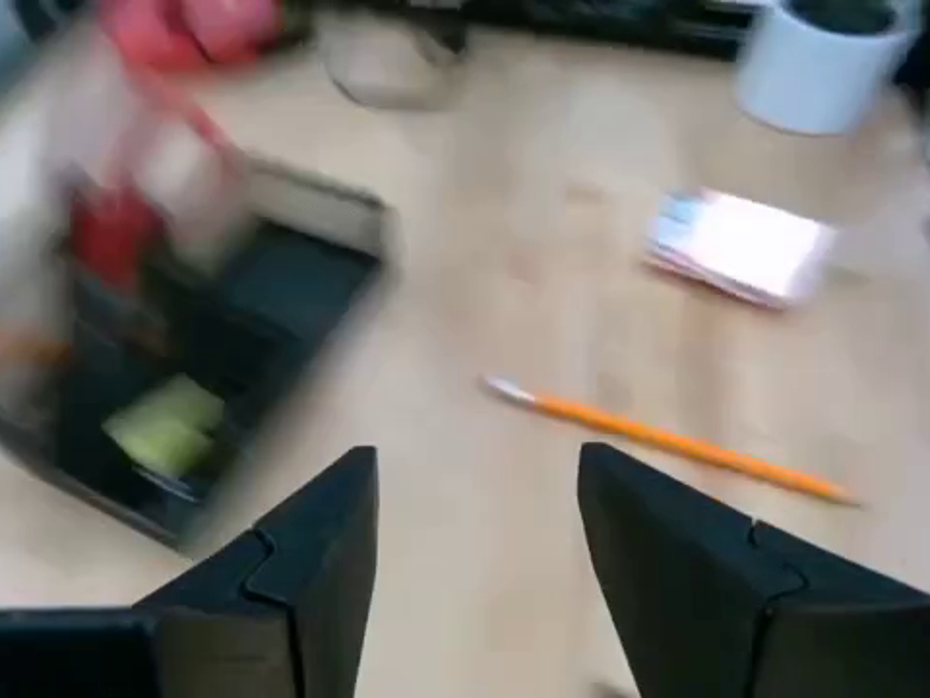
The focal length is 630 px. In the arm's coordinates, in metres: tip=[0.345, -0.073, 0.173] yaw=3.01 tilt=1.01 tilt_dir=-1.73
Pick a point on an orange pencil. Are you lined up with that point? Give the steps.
Orange pencil: at (572, 410)
Going straight down, the gripper lands at: (417, 676)
Gap right in the picture: about 0.078 m
Gap up in the picture: about 0.123 m
Picture right, in the arm's axes = (cos(yaw), sin(yaw)) = (cos(3.01), sin(3.01)) = (-0.991, 0.131)
Picture up, in the arm's axes = (-sin(yaw), cos(yaw)) = (-0.131, -0.991)
Move = gap right * picture right + gap up * picture up = 0.078 * (-0.991, 0.131) + 0.123 * (-0.131, -0.991) = (-0.093, -0.112) m
New position = tip + move = (0.345, -0.073) + (-0.093, -0.112) = (0.252, -0.185) m
Distance to move = sqrt((-0.093)^2 + (-0.112)^2) = 0.146 m
Lined up (within 0.02 m)? 0.146 >= 0.02, so no
